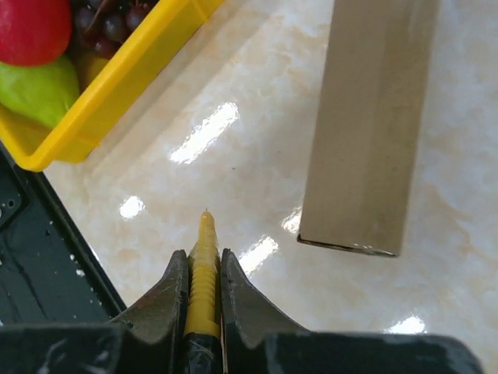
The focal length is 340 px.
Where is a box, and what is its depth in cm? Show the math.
Position in the image: (371, 123)
Endpoints: (318, 114), (419, 130)
Span in the image = √((419 - 318)² + (130 - 114)²) = 102 px
Physical span ≈ 4.9 cm
Distance = focal length × physical span / span in the image = 340 × 4.9 / 102 = 16.3 cm
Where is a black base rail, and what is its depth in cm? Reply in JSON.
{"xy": [17, 264], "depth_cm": 35.9}
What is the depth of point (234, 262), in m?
0.13
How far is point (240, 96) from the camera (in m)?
0.29
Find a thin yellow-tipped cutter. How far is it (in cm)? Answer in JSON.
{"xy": [202, 254], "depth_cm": 13.4}
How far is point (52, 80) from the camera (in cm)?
30.0
